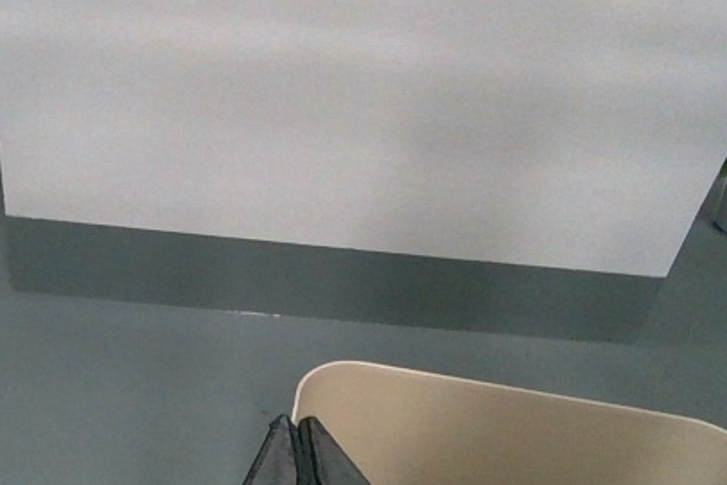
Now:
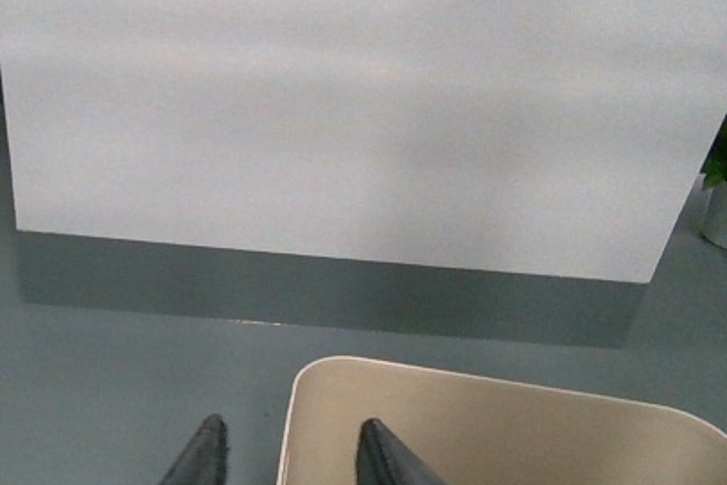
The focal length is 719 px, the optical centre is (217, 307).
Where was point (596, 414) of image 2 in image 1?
[617, 424]
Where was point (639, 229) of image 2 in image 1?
[657, 220]
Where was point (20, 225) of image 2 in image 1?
[9, 210]
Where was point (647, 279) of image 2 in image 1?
[663, 272]
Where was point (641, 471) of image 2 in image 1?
[663, 484]
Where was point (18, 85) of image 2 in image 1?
[6, 62]
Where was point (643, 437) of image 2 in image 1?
[666, 449]
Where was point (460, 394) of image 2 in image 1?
[472, 401]
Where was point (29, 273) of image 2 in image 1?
[19, 260]
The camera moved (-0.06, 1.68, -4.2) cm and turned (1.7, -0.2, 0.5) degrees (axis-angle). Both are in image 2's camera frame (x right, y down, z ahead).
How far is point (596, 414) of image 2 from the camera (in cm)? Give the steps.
Match in image 1: (617, 424)
Lens distortion: small
Corrected for the turn = (617, 424) rotated by (-1.7, 0.2, -0.5) degrees = (624, 443)
Parallax in y = 443 - 414 = 29 px
Pixels from centre = 443 - 307 = 136 px
Depth = (focal length × move down - pixels from centre × move ahead) / parallax = (719 × 1.68 - 136 × (-4.2)) / 29 = (1207.92 - (-571.2)) / 29 = 1779.12 / 29 = 61.3 cm
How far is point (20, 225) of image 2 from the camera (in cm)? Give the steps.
Match in image 1: (9, 210)
Lens distortion: small
Corrected for the turn = (9, 210) rotated by (-1.7, 0.2, -0.5) degrees = (12, 234)
Parallax in y = 234 - 225 = 9 px, too small to triangulate
Estimated depth ≈ 99.5 cm
